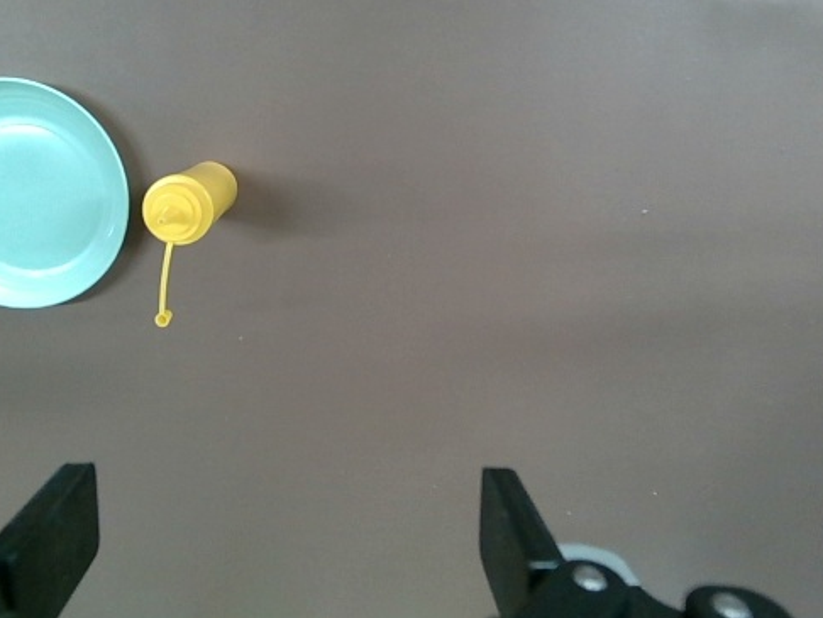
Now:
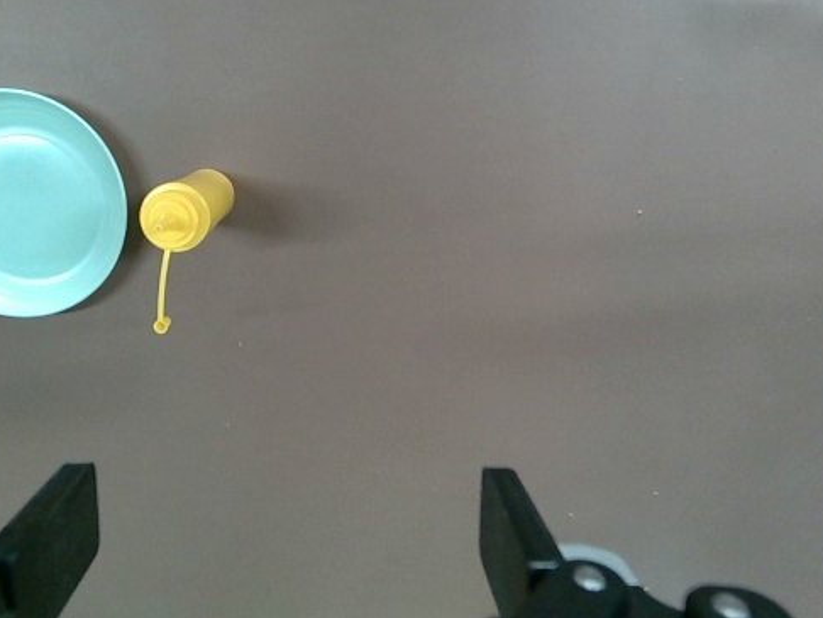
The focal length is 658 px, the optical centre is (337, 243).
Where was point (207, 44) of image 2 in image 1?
[211, 36]
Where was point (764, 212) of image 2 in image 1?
[769, 213]
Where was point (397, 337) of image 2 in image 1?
[398, 334]
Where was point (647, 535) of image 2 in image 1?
[645, 535]
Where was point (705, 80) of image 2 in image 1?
[712, 80]
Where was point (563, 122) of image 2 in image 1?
[568, 120]
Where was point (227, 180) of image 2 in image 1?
[230, 173]
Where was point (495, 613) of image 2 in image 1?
on the gripper
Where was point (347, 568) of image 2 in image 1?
[345, 563]
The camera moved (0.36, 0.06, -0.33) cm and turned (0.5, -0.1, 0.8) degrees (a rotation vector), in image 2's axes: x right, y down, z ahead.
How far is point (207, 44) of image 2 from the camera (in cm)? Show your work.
Same point in image 1: (211, 36)
Lens distortion: small
Corrected for the turn = (211, 36) rotated by (-0.5, 0.1, -0.8) degrees = (210, 44)
Parallax in x = 210 - 207 = 3 px, too small to triangulate
Depth by eye ≈ 55.8 cm
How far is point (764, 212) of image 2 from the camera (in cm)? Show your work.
Same point in image 1: (769, 213)
Lens distortion: small
Corrected for the turn = (769, 213) rotated by (-0.5, 0.1, -0.8) degrees = (770, 213)
Parallax in x = 770 - 764 = 6 px, too small to triangulate
Depth by eye ≈ 58.2 cm
